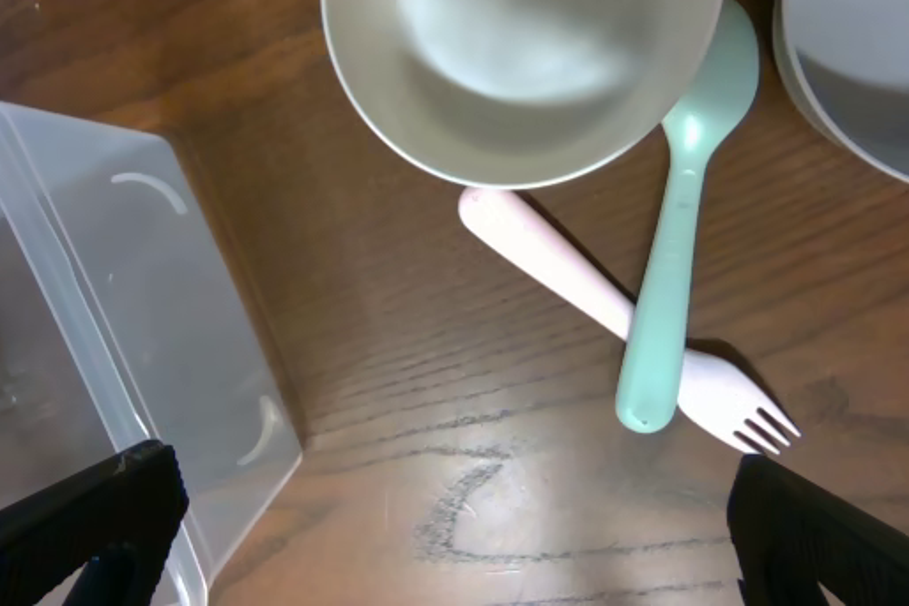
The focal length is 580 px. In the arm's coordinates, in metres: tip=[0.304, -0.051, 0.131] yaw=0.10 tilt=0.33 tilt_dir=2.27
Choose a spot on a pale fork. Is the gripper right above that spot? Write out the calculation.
Pale fork: at (545, 260)
Going straight down, the gripper lands at: (515, 317)
Error right in the picture ≈ 0.011 m
Error up in the picture ≈ 0.024 m
Picture right, in the arm's axes = (cos(yaw), sin(yaw)) = (cos(0.10), sin(0.10)) = (0.995, 0.100)
Picture up, in the arm's axes = (-sin(yaw), cos(yaw)) = (-0.100, 0.995)
Move = error right × picture right + error up × picture up = 0.011 × (0.995, 0.100) + 0.024 × (-0.100, 0.995) = (0.009, 0.025) m
Target = tip + move = (0.304, -0.051) + (0.009, 0.025) = (0.313, -0.026) m
Distance to move = √(0.009² + 0.025²) = 0.027 m
Lined up (within 0.02 m)? 0.027 ≥ 0.02, so no
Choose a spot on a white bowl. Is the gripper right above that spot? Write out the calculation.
White bowl: at (526, 59)
Going straight down, the gripper lands at: (515, 317)
Error right in the picture ≈ 0.003 m
Error up in the picture ≈ 0.099 m
Picture right, in the arm's axes = (cos(yaw), sin(yaw)) = (cos(0.10), sin(0.10)) = (0.995, 0.100)
Picture up, in the arm's axes = (-sin(yaw), cos(yaw)) = (-0.100, 0.995)
Move = error right × picture right + error up × picture up = 0.003 × (0.995, 0.100) + 0.099 × (-0.100, 0.995) = (-0.007, 0.099) m
Target = tip + move = (0.304, -0.051) + (-0.007, 0.099) = (0.297, 0.048) m
Distance to move = √((-0.007)² + 0.099²) = 0.099 m
Lined up (within 0.02 m)? 0.099 ≥ 0.02, so no
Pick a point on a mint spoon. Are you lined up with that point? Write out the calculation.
Mint spoon: at (678, 235)
Going straight down, the gripper lands at: (515, 317)
Error right in the picture ≈ 0.060 m
Error up in the picture ≈ 0.034 m
Picture right, in the arm's axes = (cos(yaw), sin(yaw)) = (cos(0.10), sin(0.10)) = (0.995, 0.100)
Picture up, in the arm's axes = (-sin(yaw), cos(yaw)) = (-0.100, 0.995)
Move = error right × picture right + error up × picture up = 0.060 × (0.995, 0.100) + 0.034 × (-0.100, 0.995) = (0.056, 0.040) m
Target = tip + move = (0.304, -0.051) + (0.056, 0.040) = (0.360, -0.011) m
Distance to move = √(0.056² + 0.040²) = 0.069 m
Lined up (within 0.02 m)? 0.069 ≥ 0.02, so no
